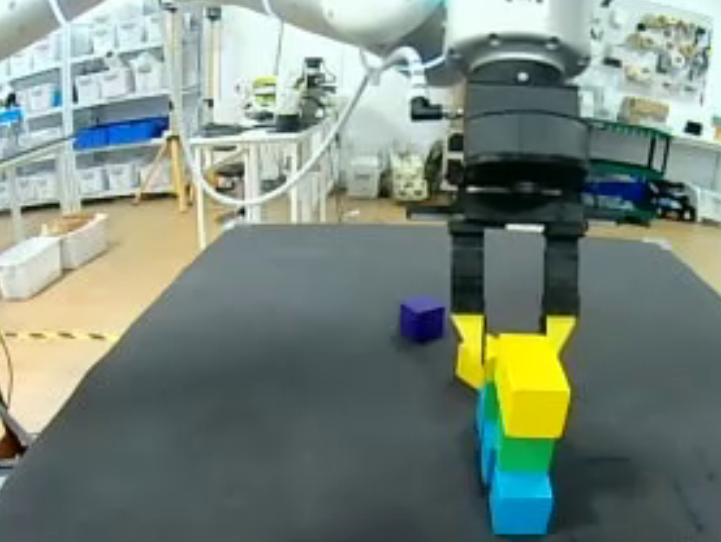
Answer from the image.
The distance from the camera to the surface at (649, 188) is 379.4 cm.
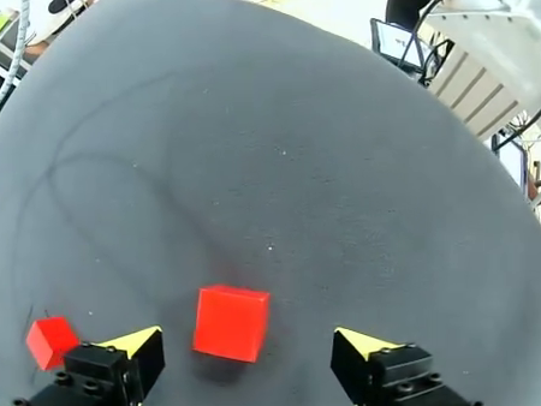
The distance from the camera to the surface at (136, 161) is 16.2 cm.
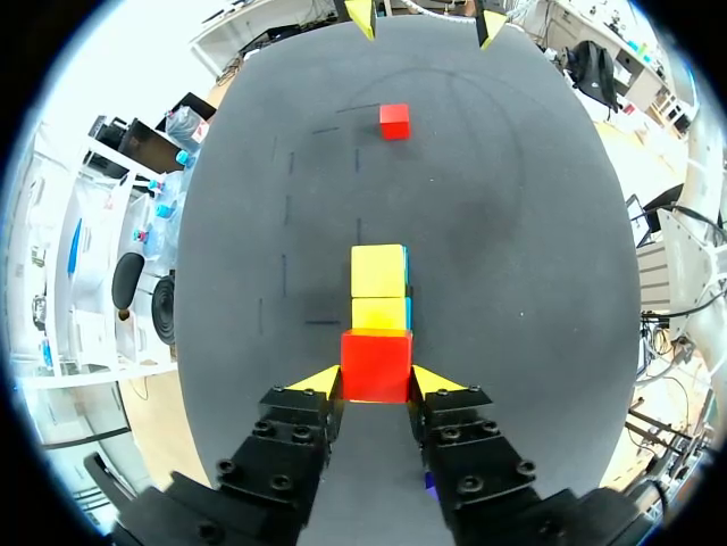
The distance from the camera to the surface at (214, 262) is 26.4 cm.
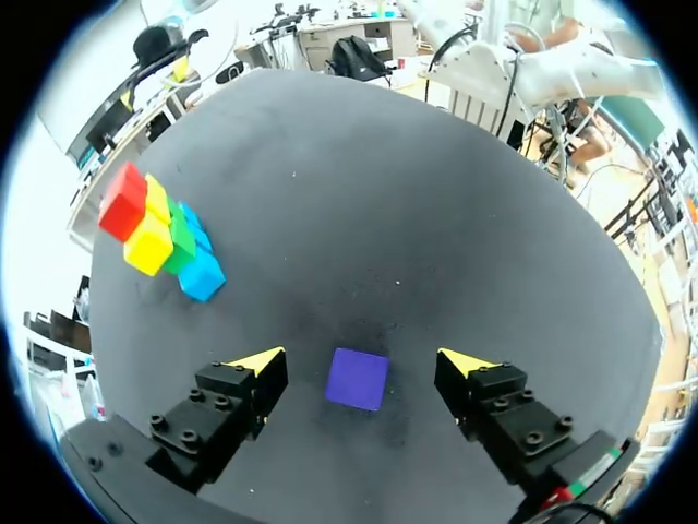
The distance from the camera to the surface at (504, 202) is 18.1 cm.
